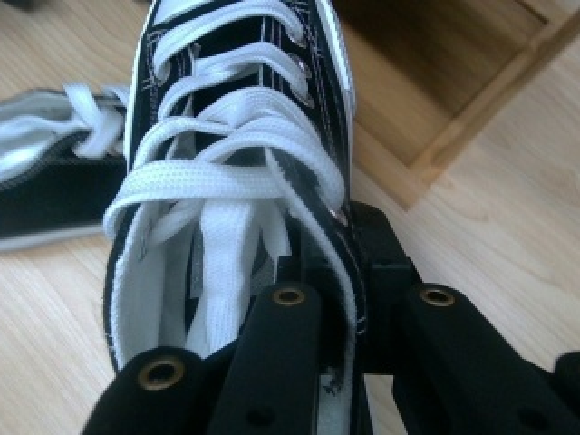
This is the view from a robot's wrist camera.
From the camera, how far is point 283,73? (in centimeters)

about 11.9 centimeters

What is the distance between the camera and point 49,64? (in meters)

about 0.280 meters

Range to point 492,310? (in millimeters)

about 253 millimeters

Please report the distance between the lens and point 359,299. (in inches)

about 3.2 inches

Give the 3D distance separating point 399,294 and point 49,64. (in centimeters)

about 30.4 centimeters

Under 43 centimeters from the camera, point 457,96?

yes

